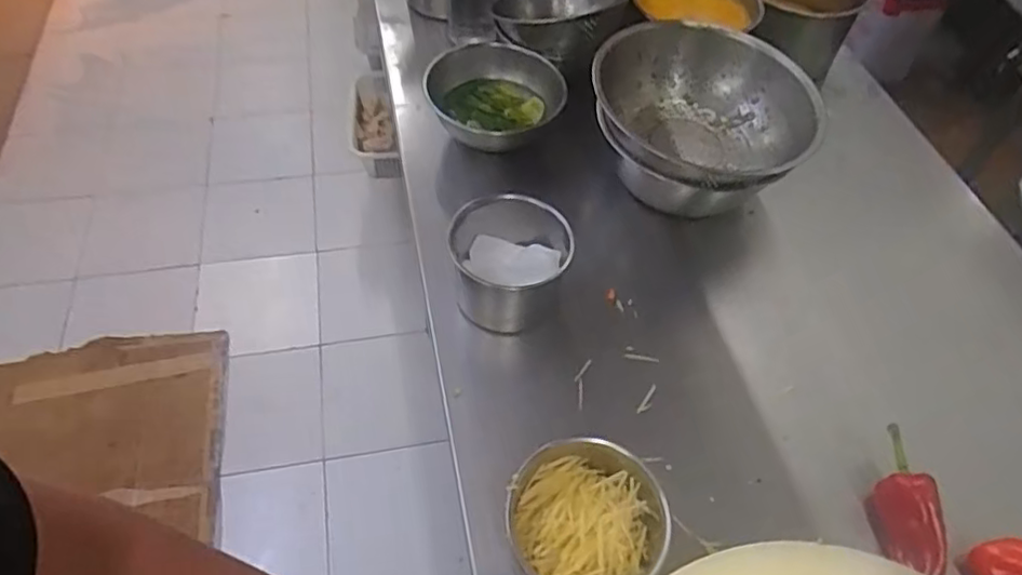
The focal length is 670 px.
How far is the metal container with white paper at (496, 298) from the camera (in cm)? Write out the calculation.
Endpoints: (510, 193), (510, 334)
Real size ≈ 14.1 cm
Size in the image = 334 - 193 = 141 px
Distance = focal length · real size / size in the image = 670 · 14.1 / 141 = 67.0 cm
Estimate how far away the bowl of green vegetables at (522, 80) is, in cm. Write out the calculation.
Endpoints: (423, 93), (567, 93)
Real size ≈ 17.6 cm
Size in the image = 567 - 423 = 144 px
Distance = focal length · real size / size in the image = 670 · 17.6 / 144 = 81.9 cm
